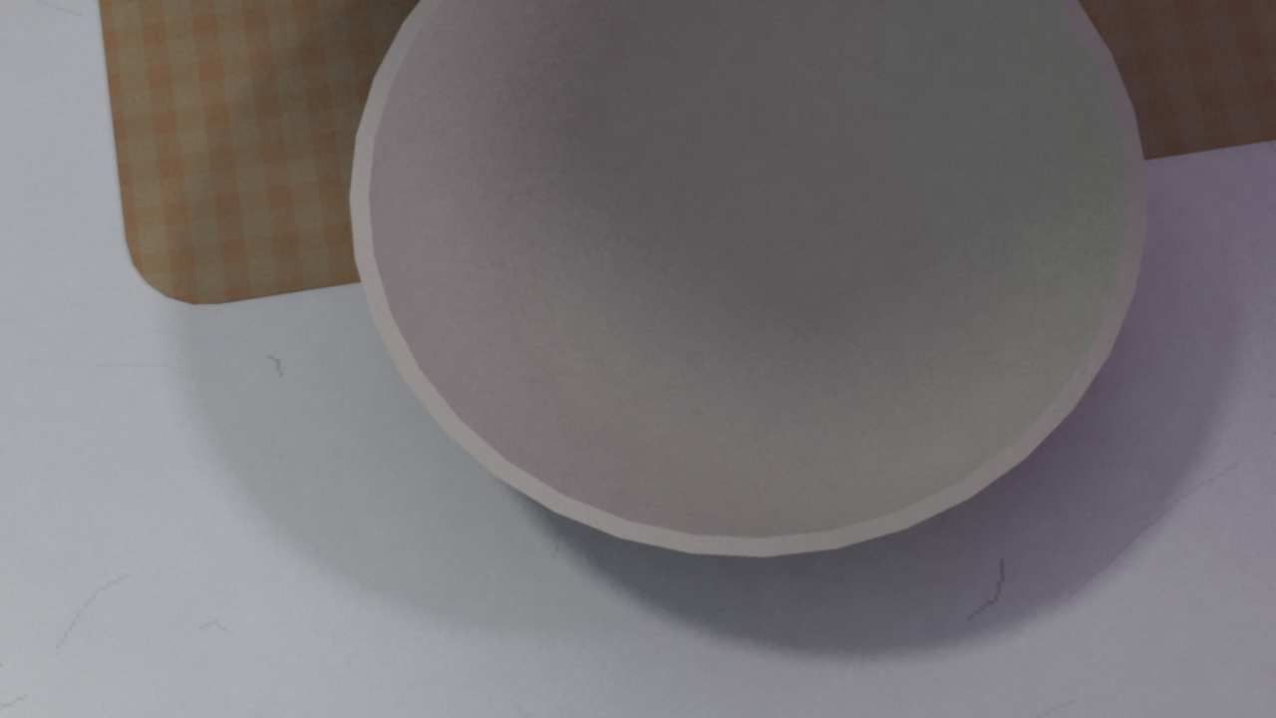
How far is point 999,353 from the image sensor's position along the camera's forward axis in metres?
0.552

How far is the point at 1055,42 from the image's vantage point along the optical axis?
558 millimetres

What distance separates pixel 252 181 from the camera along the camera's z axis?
581mm

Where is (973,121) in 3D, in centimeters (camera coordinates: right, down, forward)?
(5.5, -3.9, 57.1)

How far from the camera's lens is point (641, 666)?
0.544 m

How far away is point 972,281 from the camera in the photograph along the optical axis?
0.564 meters

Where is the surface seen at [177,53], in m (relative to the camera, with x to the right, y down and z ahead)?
(-0.079, -0.052, 0.591)

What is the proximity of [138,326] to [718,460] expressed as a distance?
0.099m

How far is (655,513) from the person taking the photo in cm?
53.2

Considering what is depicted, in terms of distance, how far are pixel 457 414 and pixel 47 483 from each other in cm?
7.5

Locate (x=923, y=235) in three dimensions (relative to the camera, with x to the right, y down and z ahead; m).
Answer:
(0.047, -0.020, 0.570)

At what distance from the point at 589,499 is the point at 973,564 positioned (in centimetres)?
6.6

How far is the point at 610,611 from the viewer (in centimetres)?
54.8

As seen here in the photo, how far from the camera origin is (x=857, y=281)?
566 millimetres

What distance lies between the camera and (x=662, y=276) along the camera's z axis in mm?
567

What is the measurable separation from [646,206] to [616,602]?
68mm

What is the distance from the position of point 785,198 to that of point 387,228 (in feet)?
0.228

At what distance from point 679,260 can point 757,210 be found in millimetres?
16
